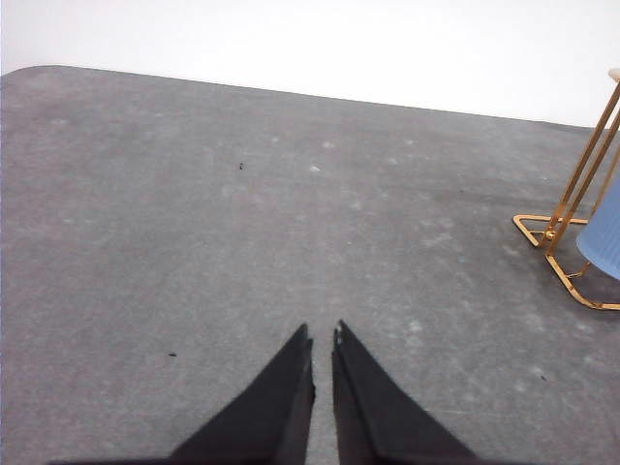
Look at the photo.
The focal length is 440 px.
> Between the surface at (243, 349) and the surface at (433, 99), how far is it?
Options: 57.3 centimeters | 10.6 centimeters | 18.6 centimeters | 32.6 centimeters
57.3 centimeters
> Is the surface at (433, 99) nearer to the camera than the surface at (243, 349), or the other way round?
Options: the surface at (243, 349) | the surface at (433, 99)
the surface at (243, 349)
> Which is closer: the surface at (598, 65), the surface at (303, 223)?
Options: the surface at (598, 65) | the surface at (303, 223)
the surface at (303, 223)
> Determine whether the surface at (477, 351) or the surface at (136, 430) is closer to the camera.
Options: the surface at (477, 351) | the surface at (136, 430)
the surface at (136, 430)
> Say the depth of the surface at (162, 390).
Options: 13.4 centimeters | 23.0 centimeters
23.0 centimeters
